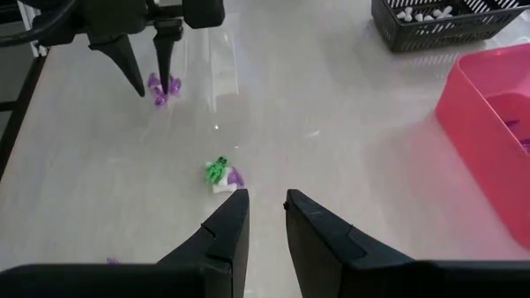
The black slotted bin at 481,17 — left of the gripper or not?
no
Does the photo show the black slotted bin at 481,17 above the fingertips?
yes
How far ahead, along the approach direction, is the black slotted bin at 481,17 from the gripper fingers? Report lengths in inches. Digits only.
10.5
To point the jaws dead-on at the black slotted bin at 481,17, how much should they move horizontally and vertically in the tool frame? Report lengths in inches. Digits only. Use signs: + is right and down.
[10.2, -3.6]
